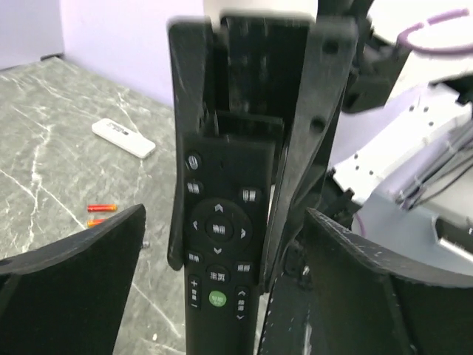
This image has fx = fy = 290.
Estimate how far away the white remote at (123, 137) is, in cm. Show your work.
Physical size ≈ 13.4 cm
Edges: (95, 122), (151, 152)
Size in pixels = √((151 - 95)² + (152 - 122)²) = 64 px
Distance from the camera = focal length · physical size / size in pixels = 290 · 13.4 / 64 = 60.7 cm
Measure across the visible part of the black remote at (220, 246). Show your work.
Physical size ≈ 3.7 cm
Edges: (183, 243), (262, 251)
Size in pixels = √((262 - 183)² + (251 - 243)²) = 79 px
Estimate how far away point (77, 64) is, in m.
0.807
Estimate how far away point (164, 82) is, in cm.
76.8
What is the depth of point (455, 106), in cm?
38.3
